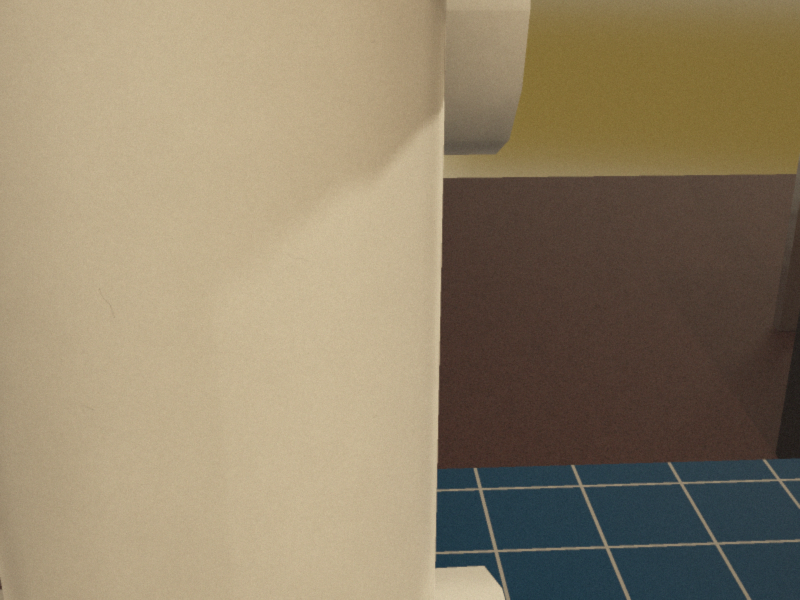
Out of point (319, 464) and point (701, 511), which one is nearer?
point (319, 464)

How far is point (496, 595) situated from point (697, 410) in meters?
2.482

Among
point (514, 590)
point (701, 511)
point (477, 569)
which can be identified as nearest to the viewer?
point (477, 569)

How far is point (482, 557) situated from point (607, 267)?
124.02 inches

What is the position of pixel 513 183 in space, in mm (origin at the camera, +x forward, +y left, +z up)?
(4491, -497, 510)

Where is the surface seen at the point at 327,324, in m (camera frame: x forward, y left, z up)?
(0.142, 0.010, -0.003)

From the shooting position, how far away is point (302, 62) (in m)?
0.128

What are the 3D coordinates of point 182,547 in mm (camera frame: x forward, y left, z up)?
(147, 31, -35)

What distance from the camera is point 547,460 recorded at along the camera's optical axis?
234.7cm

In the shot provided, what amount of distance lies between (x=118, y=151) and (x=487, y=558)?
1.182 ft

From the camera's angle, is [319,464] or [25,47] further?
[319,464]

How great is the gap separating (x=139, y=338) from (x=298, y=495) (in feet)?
0.109

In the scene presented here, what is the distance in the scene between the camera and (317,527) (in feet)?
0.499

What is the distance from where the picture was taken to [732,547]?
1.516 feet

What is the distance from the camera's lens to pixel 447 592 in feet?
0.694

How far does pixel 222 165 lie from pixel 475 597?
0.119 metres

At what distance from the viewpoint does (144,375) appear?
137mm

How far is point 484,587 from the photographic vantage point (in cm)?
21.4

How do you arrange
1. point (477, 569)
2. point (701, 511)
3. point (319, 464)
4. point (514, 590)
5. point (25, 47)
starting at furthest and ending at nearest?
1. point (701, 511)
2. point (514, 590)
3. point (477, 569)
4. point (319, 464)
5. point (25, 47)

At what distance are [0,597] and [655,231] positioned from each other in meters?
3.832

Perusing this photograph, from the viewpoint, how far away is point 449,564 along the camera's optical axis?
449 millimetres

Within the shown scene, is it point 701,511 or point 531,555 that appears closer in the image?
point 531,555

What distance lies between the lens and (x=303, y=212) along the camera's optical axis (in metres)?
0.135
